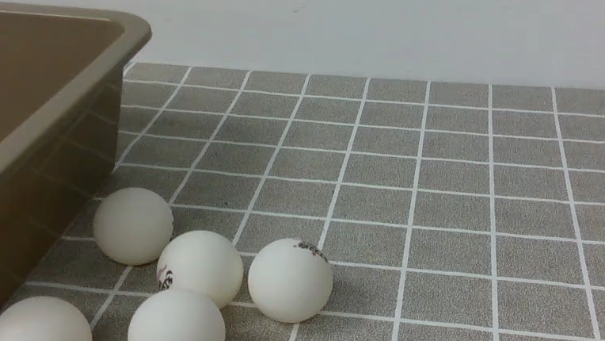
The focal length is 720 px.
I'm wondering how far the surface at [359, 204] is from the surface at [490, 78]. Report lengths in millimetres. Answer: My estimate is 204 mm.
I'm trying to figure out if the surface at [490, 78] or the surface at [490, 143] is closer to the camera. Which? Answer: Should be the surface at [490, 143].
how far is it the surface at [42, 42] to the surface at [597, 269]
Report lengths in millimetres. Answer: About 348 mm.
what is distance of the surface at [42, 42] to the camera
Report lengths in millimetres. Answer: 453 mm, roughly.
Range to the surface at [580, 17]? Report lengths in millimetres. Answer: I'd say 533 mm.
Find the distance between the surface at [412, 59] and the camera. Report lengths in millimetres. Answer: Depth: 573 mm.
which is nearer, the surface at [359, 204] or the surface at [597, 269] Answer: The surface at [597, 269] is nearer.
